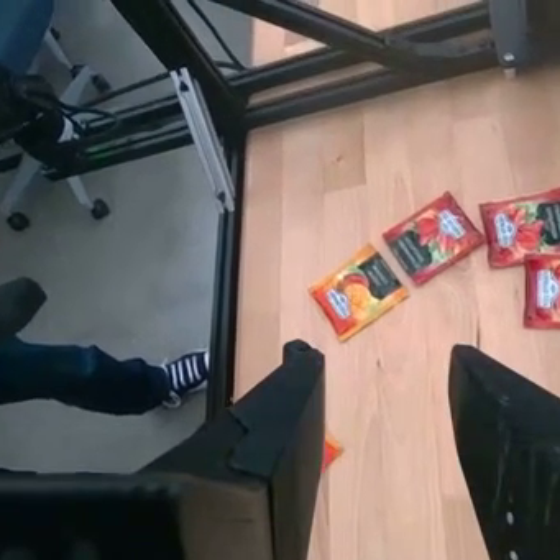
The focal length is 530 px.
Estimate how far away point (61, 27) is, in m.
2.47
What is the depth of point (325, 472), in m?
0.46
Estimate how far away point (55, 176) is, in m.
0.70
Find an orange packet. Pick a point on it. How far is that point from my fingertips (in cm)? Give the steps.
Where the fingertips would meet: pixel (387, 383), depth ≈ 10.9 cm
Orange packet: pixel (358, 293), depth ≈ 50.2 cm
Forward = object depth - fingertip depth = 50.2 - 10.9 = 39.3 cm
Right of the fingertips ≈ 1.1 cm
Down from the fingertips ≈ -1.8 cm
Total distance = √(forward² + right² + down²) = √(39.3² + 1.1² + (-1.8)²) = 39.4 cm
